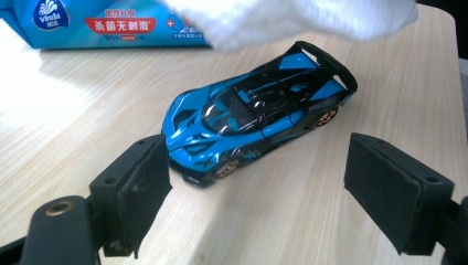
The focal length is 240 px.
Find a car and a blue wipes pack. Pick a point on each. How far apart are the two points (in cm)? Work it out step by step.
Car: at (231, 118), depth ≈ 16.5 cm
Blue wipes pack: at (57, 24), depth ≈ 21.5 cm
Offset in the image plane ≈ 18.1 cm
Depth offset = 21.5 − 16.5 = 5.0 cm
Distance = √(offset in the image plane² + depth offset²) = √(18.1² + 5.0²) = 18.8 cm
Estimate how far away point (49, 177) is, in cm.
16.3
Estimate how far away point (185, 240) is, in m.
0.14
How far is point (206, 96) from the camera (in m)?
0.18
